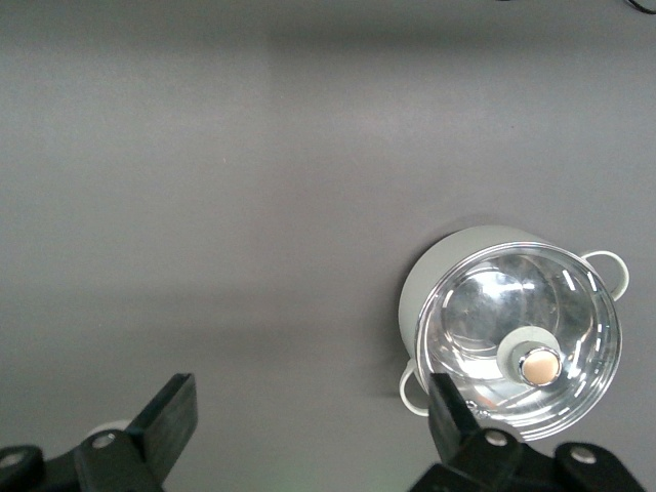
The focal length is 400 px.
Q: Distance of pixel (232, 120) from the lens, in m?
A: Close to 0.549 m.
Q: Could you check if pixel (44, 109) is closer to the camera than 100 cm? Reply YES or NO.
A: YES.
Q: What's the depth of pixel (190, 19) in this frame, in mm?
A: The depth is 525 mm.
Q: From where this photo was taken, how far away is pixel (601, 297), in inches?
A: 18.7 in from the camera.
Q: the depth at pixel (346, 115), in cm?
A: I'd estimate 54.6 cm.
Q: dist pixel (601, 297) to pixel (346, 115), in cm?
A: Roughly 39.6 cm in a straight line.
